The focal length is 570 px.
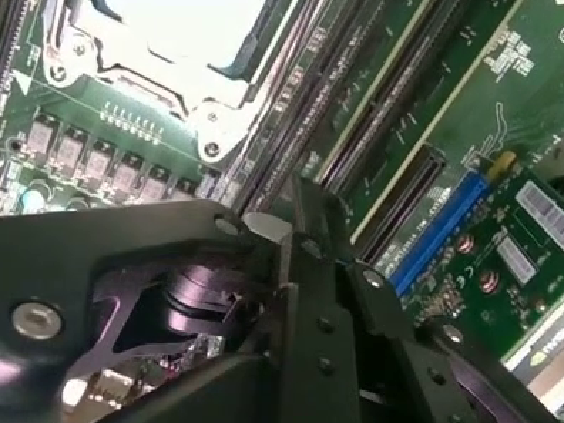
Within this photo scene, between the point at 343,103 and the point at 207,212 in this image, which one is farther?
the point at 343,103

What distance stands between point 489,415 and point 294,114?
0.115 meters

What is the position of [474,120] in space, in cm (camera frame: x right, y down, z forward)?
(6.5, -3.1, 19.4)

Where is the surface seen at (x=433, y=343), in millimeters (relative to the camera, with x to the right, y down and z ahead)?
(33, 28, 120)

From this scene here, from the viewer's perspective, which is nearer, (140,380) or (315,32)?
(315,32)

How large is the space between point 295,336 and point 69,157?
0.451ft

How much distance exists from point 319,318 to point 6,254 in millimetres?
51

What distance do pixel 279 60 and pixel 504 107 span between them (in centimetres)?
7.7

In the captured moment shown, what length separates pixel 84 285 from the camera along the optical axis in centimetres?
8.1

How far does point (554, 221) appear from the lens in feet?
0.506

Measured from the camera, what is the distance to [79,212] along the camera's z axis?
97 mm

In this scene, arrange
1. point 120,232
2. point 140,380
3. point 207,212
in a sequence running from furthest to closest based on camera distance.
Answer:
point 140,380 → point 207,212 → point 120,232

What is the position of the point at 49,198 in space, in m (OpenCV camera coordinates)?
(-0.085, -0.005, 0.204)

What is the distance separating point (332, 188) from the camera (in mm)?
202

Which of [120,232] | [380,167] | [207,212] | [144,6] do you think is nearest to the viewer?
[120,232]

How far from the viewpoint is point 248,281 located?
11.8 cm

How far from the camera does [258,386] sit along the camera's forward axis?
8.3 centimetres

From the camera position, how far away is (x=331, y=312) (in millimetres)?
102

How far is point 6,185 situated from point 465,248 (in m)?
0.163

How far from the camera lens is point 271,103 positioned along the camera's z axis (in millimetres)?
189

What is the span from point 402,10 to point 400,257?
8.9 cm

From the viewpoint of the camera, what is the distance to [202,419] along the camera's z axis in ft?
0.239

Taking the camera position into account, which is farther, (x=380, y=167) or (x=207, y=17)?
(x=380, y=167)
